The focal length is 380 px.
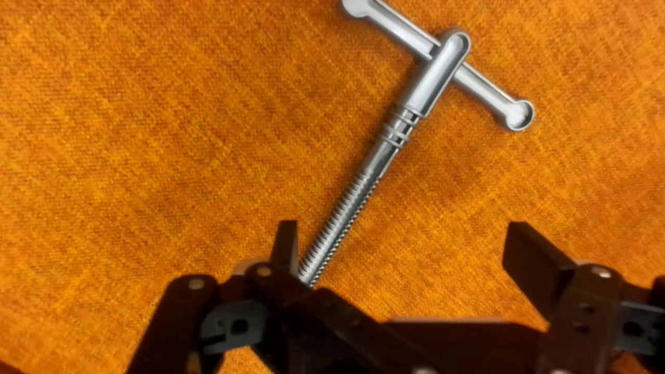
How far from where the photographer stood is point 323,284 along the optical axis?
22.0 centimetres

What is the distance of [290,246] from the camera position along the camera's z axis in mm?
132

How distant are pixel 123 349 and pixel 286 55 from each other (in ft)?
0.624

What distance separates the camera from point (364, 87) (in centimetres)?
18.9

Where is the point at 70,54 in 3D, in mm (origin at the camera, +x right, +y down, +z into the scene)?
(-116, -60, 170)

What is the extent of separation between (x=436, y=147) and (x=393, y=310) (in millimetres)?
102

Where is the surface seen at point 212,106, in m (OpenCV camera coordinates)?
(-0.057, -0.040, 0.183)

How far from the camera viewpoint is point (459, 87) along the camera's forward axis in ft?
0.624

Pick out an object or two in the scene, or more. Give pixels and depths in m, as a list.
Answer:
- T-shaped screw (381,156): 0.193 m

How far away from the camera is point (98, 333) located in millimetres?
215

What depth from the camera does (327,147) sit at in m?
0.195

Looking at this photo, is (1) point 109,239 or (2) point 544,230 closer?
(1) point 109,239

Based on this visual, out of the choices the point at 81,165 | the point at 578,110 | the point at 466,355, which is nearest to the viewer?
the point at 466,355

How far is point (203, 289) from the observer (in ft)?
0.342

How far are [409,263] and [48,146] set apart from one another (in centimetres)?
19.6

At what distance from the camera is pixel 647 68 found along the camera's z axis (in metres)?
0.206

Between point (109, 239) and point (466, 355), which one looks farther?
point (109, 239)

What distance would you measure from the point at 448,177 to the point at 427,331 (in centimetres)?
13.2
